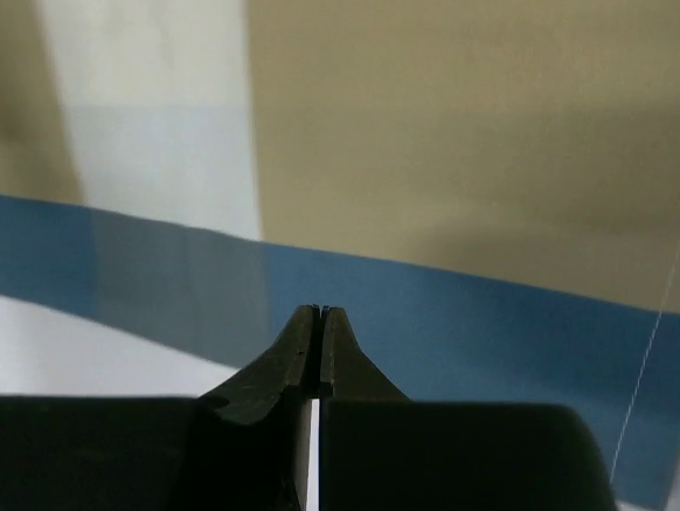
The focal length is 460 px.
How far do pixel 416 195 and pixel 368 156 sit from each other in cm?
2.5

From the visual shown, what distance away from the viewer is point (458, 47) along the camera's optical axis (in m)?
0.156

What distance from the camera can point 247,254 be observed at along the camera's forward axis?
0.763 ft

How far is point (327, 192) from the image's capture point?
0.652 feet

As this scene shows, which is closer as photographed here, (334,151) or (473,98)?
(473,98)

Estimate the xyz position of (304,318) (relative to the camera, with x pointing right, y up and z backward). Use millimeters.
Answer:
(-10, -18, -131)

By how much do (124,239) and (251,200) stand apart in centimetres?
10.2

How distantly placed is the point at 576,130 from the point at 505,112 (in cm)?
2.4

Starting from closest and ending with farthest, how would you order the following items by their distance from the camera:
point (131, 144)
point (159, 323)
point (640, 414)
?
1. point (640, 414)
2. point (131, 144)
3. point (159, 323)

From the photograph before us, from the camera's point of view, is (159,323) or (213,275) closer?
(213,275)

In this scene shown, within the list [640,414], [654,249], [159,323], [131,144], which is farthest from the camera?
[159,323]

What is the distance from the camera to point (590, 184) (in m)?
0.154

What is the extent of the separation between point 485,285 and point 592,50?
0.089 m

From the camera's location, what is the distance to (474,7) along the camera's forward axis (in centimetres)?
15.0

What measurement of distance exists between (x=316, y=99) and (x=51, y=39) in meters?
0.160

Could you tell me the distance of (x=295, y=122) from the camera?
194mm

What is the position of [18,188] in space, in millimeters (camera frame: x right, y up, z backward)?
(-214, 44, -302)

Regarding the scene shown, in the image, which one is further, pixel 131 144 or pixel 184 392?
pixel 184 392

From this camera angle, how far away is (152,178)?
9.54 inches

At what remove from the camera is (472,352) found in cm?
19.6

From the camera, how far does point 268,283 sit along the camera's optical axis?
0.233 metres

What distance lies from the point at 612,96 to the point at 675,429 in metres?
0.126

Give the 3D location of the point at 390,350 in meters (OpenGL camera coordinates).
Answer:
(0.024, -0.044, -0.214)
